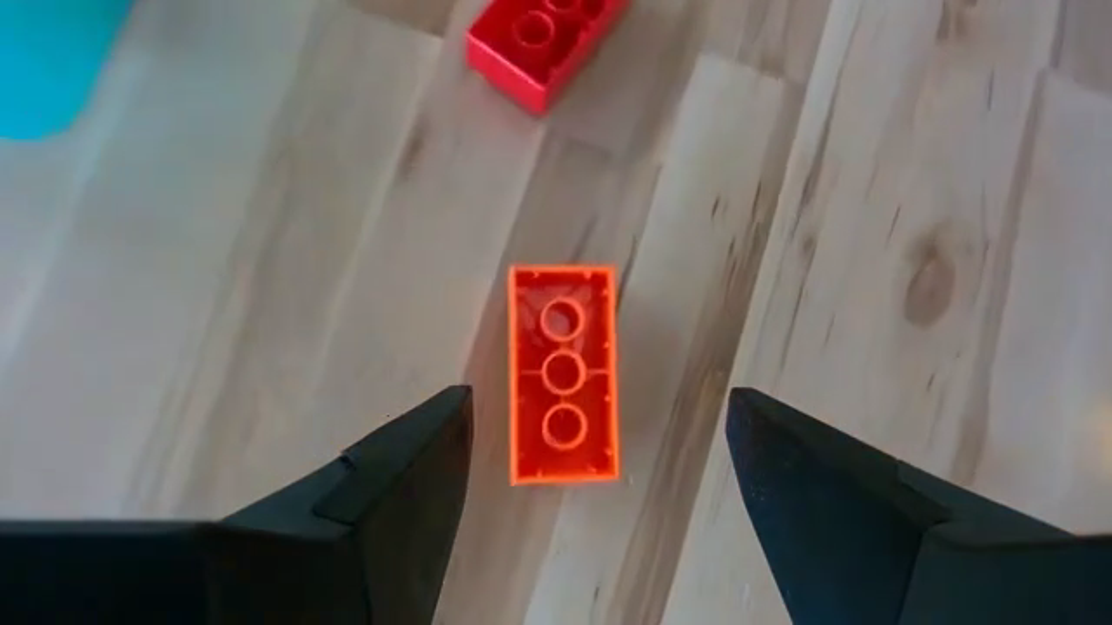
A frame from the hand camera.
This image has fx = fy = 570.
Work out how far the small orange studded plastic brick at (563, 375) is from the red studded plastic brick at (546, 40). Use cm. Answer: About 10.7 cm, straight-line.
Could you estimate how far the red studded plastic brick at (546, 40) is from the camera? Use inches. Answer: Maybe 7.1 in.
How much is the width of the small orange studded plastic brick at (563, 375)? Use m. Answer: My estimate is 0.032 m.
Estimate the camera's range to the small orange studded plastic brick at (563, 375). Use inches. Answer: Somewhere near 6.8 in.
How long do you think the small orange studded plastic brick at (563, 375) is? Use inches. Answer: Roughly 2.6 in at its longest.
